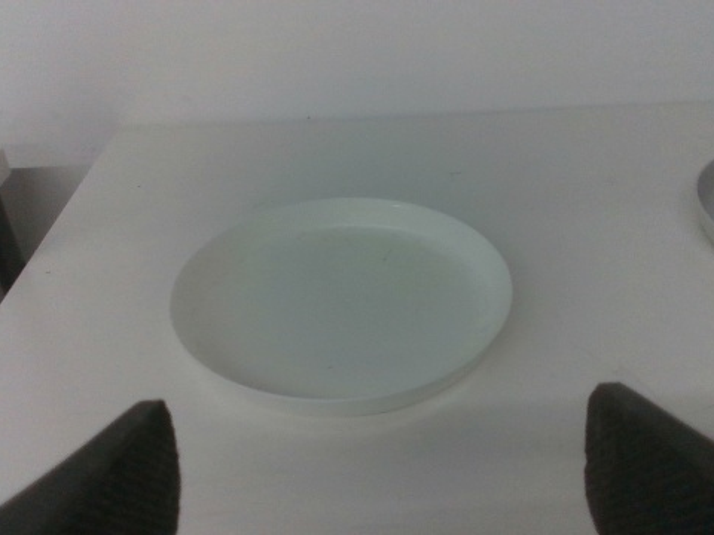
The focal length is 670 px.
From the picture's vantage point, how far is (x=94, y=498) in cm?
8.8

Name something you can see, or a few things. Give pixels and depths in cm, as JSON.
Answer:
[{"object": "white bowl", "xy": [344, 303], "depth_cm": 38.7}]

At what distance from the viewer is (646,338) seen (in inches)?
13.99

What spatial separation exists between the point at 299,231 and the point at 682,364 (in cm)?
24.1

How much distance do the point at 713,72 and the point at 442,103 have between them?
0.249 m

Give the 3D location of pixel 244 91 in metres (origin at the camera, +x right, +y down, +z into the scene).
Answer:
(-0.103, -0.161, 0.619)

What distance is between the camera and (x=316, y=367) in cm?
34.2

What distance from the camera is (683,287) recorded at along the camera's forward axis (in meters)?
0.392

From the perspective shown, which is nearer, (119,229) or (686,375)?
(686,375)

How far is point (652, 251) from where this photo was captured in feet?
1.396

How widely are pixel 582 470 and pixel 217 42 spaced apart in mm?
472

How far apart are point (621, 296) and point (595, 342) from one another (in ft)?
0.161

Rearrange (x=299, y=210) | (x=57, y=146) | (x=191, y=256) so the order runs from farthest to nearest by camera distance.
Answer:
(x=57, y=146) → (x=299, y=210) → (x=191, y=256)

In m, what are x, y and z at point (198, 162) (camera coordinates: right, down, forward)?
(-0.134, -0.089, 0.573)

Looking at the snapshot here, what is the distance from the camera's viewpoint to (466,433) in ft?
1.003

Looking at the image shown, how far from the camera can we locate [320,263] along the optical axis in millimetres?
423

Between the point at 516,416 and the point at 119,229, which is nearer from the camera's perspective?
the point at 516,416

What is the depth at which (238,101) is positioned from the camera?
24.62 inches
